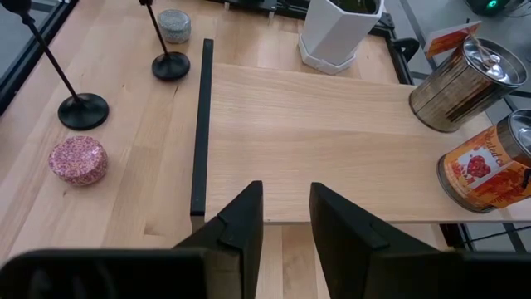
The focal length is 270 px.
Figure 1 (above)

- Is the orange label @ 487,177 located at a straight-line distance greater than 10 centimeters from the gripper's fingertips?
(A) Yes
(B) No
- A
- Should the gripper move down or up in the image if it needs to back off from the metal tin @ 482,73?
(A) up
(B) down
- B
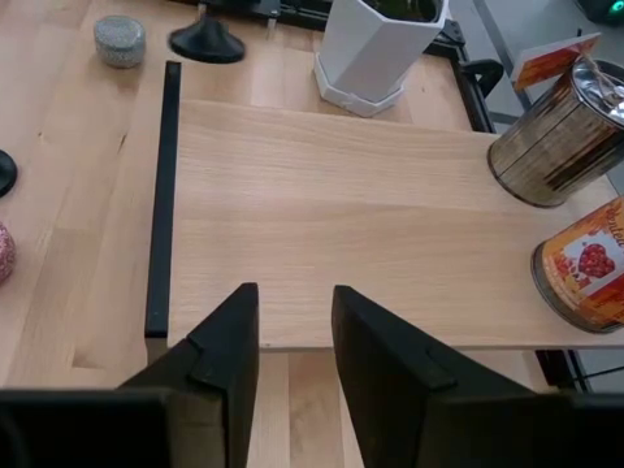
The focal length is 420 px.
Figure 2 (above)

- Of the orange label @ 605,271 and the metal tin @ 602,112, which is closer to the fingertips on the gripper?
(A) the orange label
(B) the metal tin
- A
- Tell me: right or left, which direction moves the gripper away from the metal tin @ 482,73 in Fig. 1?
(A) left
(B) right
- A
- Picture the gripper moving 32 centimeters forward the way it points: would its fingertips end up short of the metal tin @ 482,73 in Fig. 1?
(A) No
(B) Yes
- A
